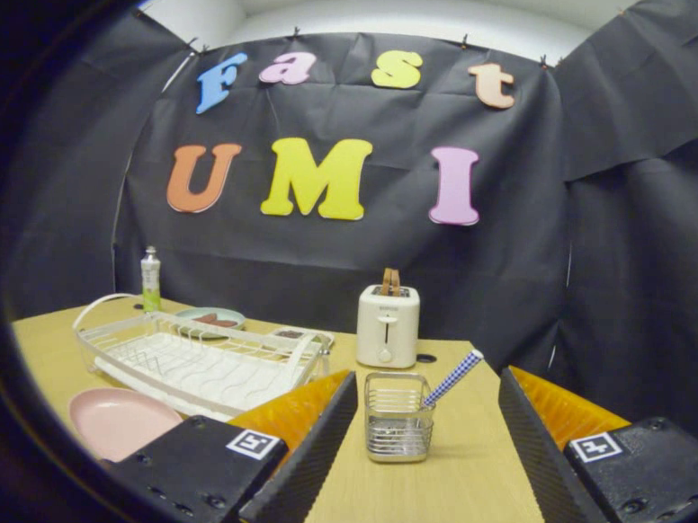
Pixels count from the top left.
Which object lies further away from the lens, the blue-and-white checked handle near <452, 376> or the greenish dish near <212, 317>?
the greenish dish
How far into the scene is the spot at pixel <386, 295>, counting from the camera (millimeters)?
625 mm
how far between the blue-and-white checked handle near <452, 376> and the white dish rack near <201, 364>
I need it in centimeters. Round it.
42 cm
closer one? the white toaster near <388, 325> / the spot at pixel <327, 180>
the white toaster near <388, 325>
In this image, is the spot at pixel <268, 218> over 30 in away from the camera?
yes
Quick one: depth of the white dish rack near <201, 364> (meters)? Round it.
0.43 m
